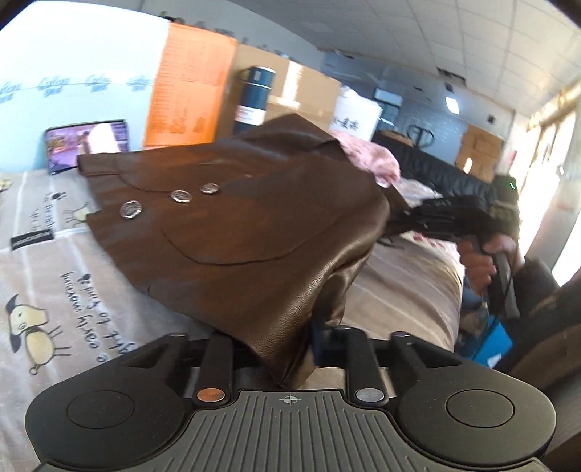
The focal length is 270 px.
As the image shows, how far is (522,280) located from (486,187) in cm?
158.0

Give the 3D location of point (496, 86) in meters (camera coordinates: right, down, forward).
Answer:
(3.011, -2.393, 2.554)

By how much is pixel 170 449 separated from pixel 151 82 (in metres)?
0.54

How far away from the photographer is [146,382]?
0.198 feet

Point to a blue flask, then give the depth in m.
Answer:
[254, 98], 0.548 m

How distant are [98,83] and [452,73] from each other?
4667mm

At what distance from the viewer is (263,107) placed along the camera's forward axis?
578 millimetres

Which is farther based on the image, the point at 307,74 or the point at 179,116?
the point at 307,74

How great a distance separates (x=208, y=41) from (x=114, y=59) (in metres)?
0.24

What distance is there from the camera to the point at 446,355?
7.3 centimetres

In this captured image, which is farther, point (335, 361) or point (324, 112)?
point (324, 112)

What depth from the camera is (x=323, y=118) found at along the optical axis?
0.81 metres

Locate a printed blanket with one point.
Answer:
(55,291)

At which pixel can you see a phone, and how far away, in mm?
[87,143], 319 mm

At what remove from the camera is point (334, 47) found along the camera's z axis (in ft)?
12.95

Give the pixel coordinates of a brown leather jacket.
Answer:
(232,225)

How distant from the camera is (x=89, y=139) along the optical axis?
32.0 centimetres

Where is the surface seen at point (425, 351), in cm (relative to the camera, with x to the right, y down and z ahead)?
(4.4, 3.3, 7.7)

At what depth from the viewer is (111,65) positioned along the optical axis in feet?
0.96

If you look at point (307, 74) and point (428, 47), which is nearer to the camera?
point (307, 74)

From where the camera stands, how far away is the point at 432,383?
0.06 meters
